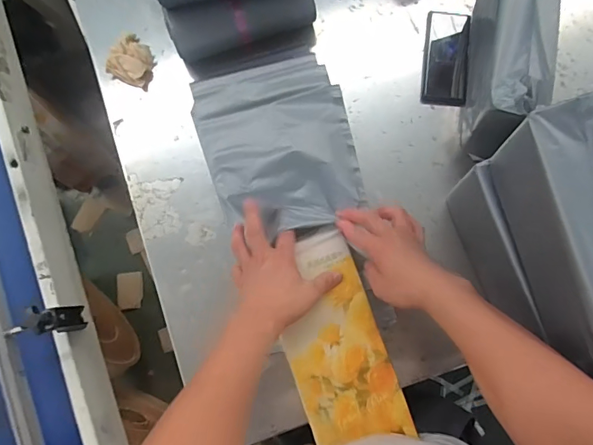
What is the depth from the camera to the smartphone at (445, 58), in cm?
74.2
